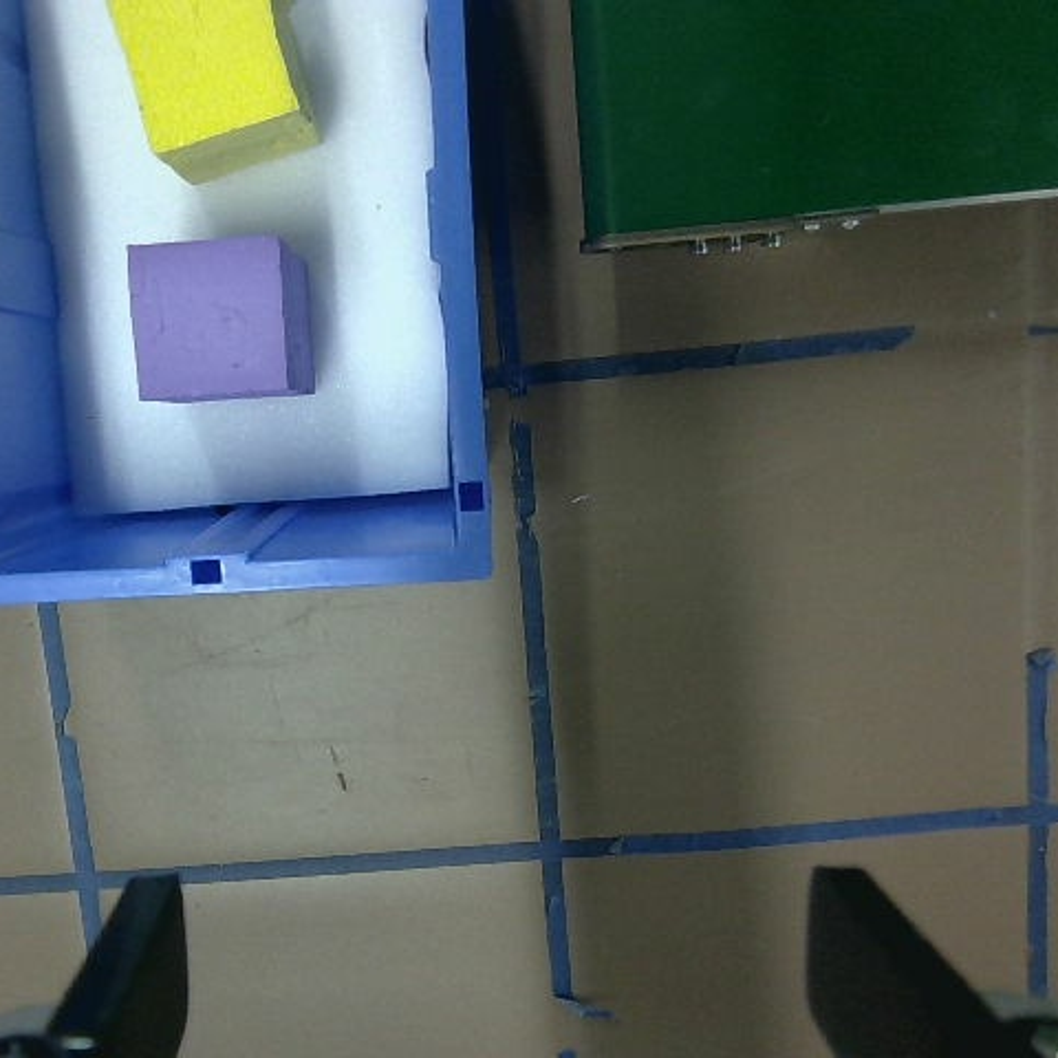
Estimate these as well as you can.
Let me know the depth of the purple block at pixel (219, 307).
A) 64.0 centimetres
B) 103.9 centimetres
C) 39.4 centimetres

C)

Please report the distance between the lens and the yellow block at pixel (219, 89).
A) 187.5 centimetres
B) 64.7 centimetres
C) 38.0 centimetres
D) 110.2 centimetres

C)

I'm curious how wide the purple block at pixel (219, 307) is.
A) 3.4 centimetres
B) 7.2 centimetres

B)

